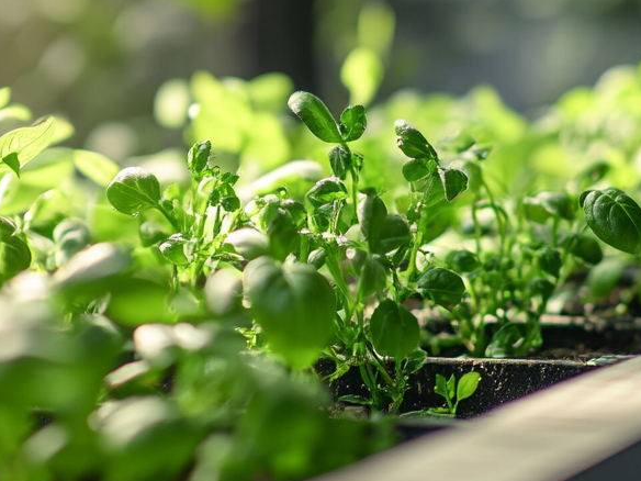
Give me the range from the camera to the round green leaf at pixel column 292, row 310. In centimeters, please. ~30.8 centimeters
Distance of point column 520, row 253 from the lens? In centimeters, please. ~48.6 centimeters
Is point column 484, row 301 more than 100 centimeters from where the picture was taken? no
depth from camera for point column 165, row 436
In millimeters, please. ~267 millimeters
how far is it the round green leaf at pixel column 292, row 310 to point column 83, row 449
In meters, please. ~0.062 meters
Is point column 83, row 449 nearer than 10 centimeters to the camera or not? no
